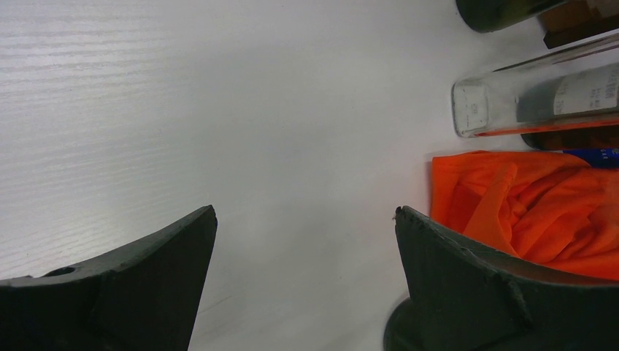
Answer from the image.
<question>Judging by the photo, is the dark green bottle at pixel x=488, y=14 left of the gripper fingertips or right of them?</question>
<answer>Right.</answer>
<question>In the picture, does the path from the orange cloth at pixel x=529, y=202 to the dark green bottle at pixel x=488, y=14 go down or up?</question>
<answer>Up.</answer>
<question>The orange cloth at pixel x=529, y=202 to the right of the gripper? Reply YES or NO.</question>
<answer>YES.</answer>
